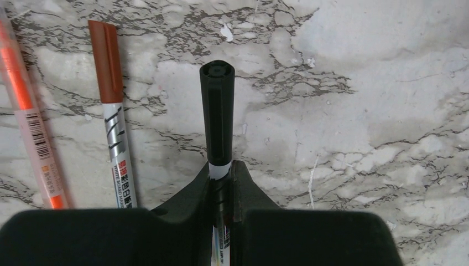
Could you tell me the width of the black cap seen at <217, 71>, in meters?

0.011 meters

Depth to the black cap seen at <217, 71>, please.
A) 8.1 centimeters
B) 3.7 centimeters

A

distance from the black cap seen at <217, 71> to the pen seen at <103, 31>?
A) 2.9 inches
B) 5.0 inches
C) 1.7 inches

A

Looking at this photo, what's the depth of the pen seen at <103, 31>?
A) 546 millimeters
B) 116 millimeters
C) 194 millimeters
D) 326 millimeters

B

